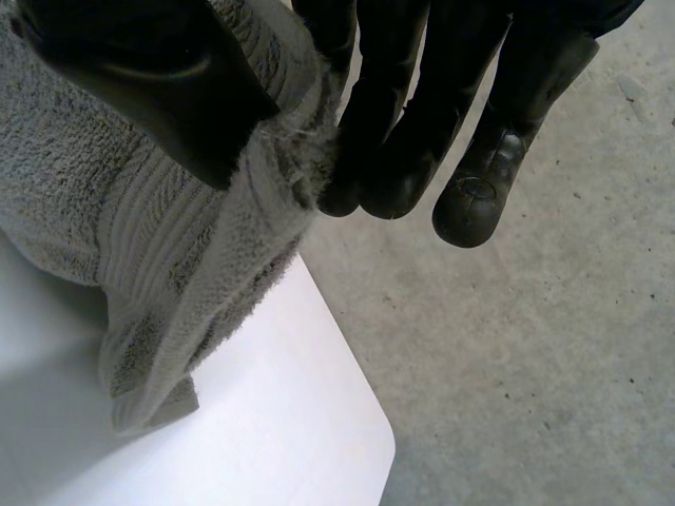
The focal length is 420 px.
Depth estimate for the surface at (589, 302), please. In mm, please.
Approximately 623 millimeters.
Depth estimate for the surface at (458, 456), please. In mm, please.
Approximately 721 millimeters.
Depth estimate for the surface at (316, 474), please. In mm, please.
Approximately 501 millimeters.
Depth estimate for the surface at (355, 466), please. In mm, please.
Approximately 589 millimeters.
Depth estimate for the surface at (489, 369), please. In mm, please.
Approximately 686 millimeters.
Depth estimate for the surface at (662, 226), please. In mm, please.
Approximately 576 millimeters.
